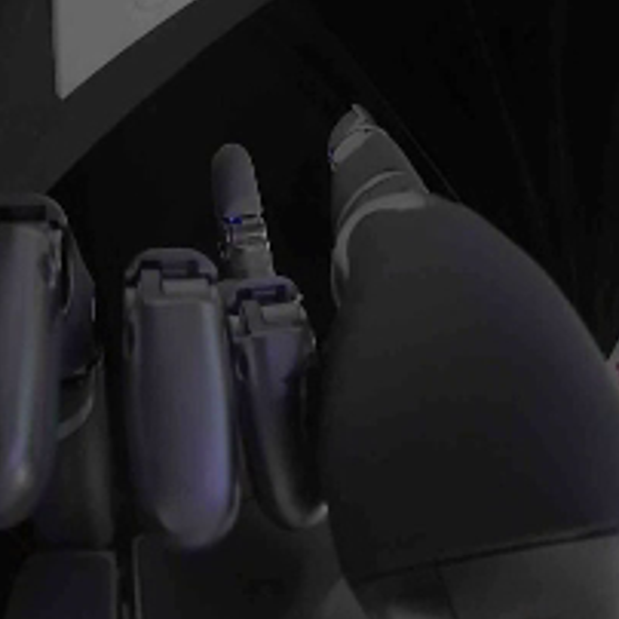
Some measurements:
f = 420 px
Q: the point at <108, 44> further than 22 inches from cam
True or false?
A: false
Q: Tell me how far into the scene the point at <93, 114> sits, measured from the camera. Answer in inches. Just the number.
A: 12.0
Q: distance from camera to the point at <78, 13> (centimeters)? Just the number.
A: 18.8
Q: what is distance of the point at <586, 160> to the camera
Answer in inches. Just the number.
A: 33.9
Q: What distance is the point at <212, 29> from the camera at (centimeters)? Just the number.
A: 39.4
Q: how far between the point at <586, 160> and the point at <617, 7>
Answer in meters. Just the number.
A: 0.331
